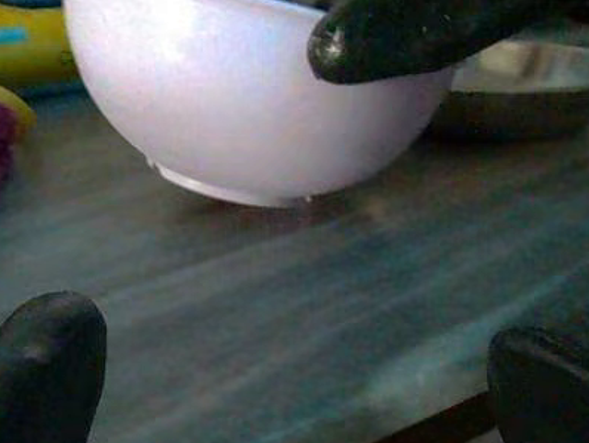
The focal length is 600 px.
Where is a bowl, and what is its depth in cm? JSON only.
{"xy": [193, 65], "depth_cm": 15.7}
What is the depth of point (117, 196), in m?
0.24
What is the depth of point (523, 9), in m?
0.12
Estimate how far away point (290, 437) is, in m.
0.13
